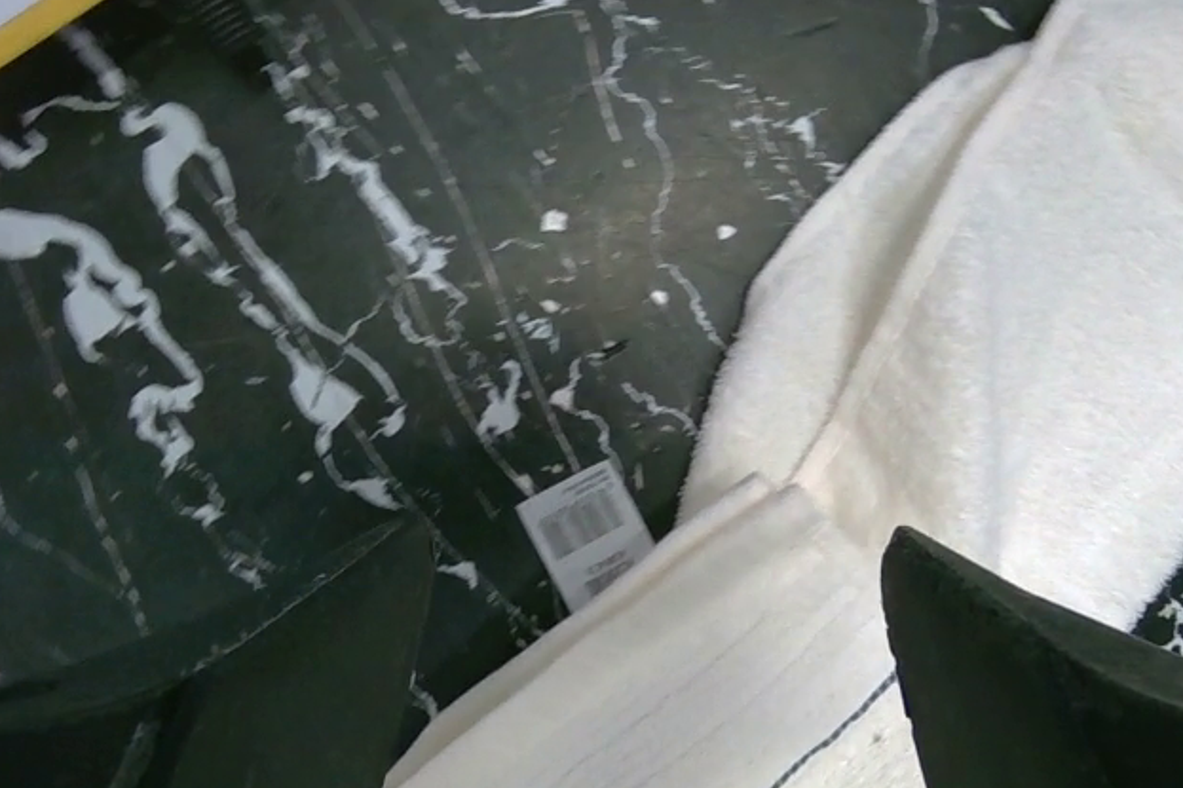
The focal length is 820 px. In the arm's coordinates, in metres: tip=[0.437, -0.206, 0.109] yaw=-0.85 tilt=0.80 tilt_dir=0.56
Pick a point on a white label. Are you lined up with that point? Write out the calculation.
White label: pixel (580, 517)
Spot straight below the gripper: (607, 478)
Gap right in the picture ≈ -0.008 m
Gap up in the picture ≈ -0.011 m
Picture right, in the arm's axes = (cos(yaw), sin(yaw)) = (cos(-0.85), sin(-0.85)) = (0.660, -0.751)
Picture up, in the arm's axes = (-sin(yaw), cos(yaw)) = (0.751, 0.660)
Move = gap right * picture right + gap up * picture up = -0.008 * (0.660, -0.751) + (-0.011) * (0.751, 0.660) = (-0.014, -0.001) m
Target = tip + move = (0.437, -0.206) + (-0.014, -0.001) = (0.423, -0.207) m
Length of the move = sqrt((-0.014)^2 + (-0.001)^2) = 0.014 m
Lined up (within 0.02 m)? 0.014 < 0.02, so yes
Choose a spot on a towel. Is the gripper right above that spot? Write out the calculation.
Towel: pixel (1077, 291)
Spot straight below the gripper: (607, 478)
Gap right in the picture ≈ 0.143 m
Gap up in the picture ≈ 0.055 m
Picture right, in the arm's axes = (cos(yaw), sin(yaw)) = (cos(-0.85), sin(-0.85)) = (0.660, -0.751)
Picture up, in the arm's axes = (-sin(yaw), cos(yaw)) = (0.751, 0.660)
Move = gap right * picture right + gap up * picture up = 0.143 * (0.660, -0.751) + 0.055 * (0.751, 0.660) = (0.136, -0.071) m
Target = tip + move = (0.437, -0.206) + (0.136, -0.071) = (0.573, -0.277) m
Length of the move = sqrt(0.136^2 + (-0.071)^2) = 0.153 m
Lined up (within 0.02 m)? 0.153 >= 0.02, so no
